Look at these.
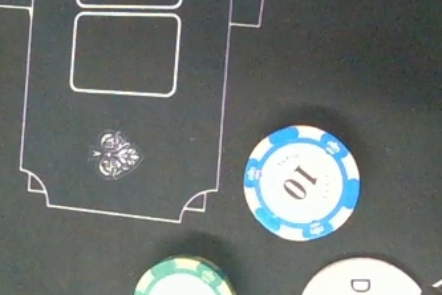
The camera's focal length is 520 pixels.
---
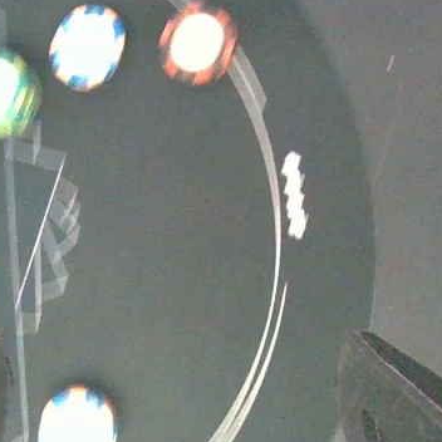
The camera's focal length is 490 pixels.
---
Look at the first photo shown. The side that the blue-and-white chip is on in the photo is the right.
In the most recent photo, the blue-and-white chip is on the left.
